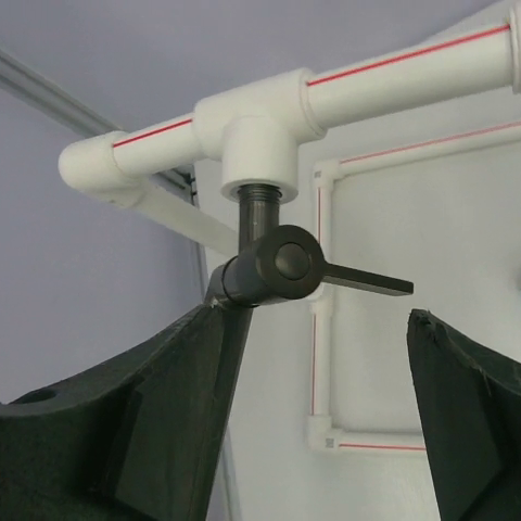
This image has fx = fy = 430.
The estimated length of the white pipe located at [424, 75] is 8.3 cm.
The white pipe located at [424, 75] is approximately 2.3 cm in width.
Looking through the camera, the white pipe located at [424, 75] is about 17.2 cm away.
